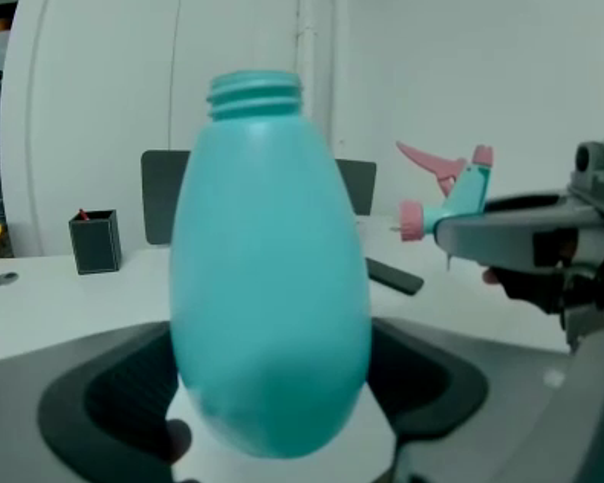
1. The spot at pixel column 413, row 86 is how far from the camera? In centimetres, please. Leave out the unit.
75.9
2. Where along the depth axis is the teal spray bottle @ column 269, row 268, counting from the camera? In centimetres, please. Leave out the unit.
5.4
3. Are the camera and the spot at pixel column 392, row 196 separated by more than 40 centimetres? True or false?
true
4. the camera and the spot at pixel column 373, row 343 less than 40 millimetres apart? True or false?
false
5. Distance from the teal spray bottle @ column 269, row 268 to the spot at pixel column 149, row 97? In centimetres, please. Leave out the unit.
78.6
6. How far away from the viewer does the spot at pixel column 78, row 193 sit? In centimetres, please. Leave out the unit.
48.5
